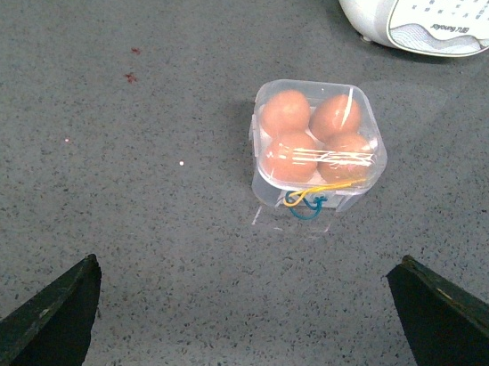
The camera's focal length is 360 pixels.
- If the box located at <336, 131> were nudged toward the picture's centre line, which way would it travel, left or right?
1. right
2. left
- 2.
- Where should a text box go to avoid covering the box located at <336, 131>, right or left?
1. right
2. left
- 2.
